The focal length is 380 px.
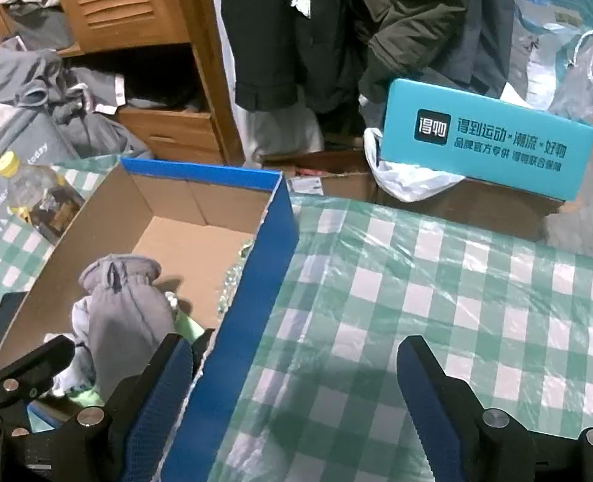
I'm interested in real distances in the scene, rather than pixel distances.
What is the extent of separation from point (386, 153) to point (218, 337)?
421mm

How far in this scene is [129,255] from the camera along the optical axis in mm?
351

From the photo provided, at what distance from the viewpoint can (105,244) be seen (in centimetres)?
43.4

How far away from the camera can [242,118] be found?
809mm

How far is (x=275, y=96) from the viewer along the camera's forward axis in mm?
639

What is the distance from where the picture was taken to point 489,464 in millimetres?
61

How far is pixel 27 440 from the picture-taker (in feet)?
0.213

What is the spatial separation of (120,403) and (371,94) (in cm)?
56.2

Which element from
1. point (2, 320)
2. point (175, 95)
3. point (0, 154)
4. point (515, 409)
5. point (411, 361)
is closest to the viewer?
point (411, 361)

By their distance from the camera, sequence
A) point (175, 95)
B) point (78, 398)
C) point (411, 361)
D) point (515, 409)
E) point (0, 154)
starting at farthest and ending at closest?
point (175, 95), point (0, 154), point (78, 398), point (515, 409), point (411, 361)

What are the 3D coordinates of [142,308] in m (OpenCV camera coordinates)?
(-0.147, 0.064, 0.337)

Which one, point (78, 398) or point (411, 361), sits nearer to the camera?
point (411, 361)

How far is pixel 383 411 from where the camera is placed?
334 millimetres

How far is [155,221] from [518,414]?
0.516 metres

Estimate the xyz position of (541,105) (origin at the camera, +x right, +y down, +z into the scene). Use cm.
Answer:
(38.7, -21.5, 48.2)

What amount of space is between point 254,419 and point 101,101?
3.363 ft

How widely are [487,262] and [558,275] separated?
3.82 inches

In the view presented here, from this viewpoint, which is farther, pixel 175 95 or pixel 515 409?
pixel 175 95

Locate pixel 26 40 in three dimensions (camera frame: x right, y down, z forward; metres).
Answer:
(-0.884, -0.661, 0.875)

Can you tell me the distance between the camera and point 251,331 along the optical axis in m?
0.351

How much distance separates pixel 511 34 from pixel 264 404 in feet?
1.831

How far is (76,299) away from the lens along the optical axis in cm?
39.4

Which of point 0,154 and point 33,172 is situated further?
point 0,154
